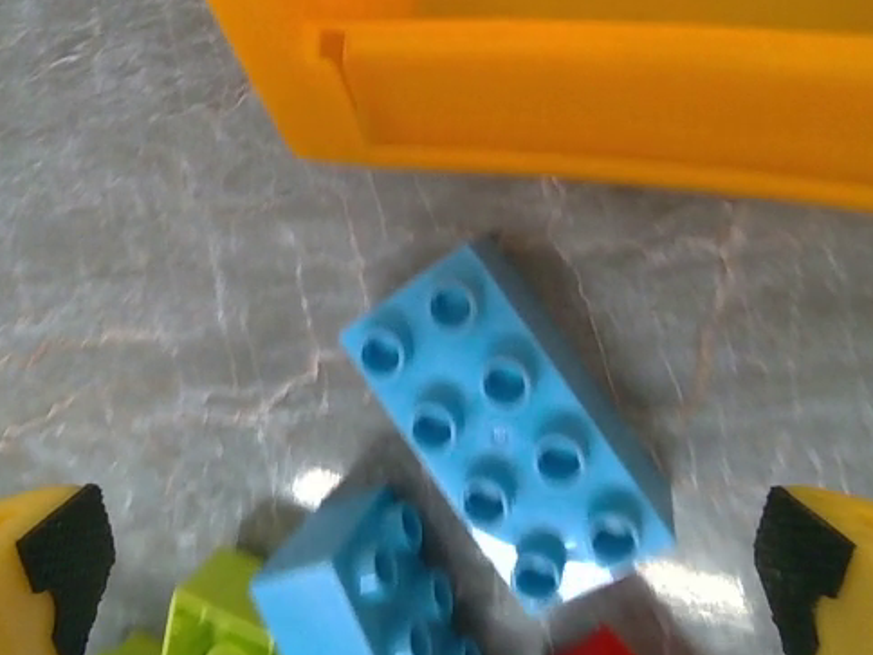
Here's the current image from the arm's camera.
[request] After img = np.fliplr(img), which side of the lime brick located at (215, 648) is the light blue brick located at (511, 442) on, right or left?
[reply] Left
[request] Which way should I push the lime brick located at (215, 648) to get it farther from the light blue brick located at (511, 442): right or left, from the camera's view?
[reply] Left
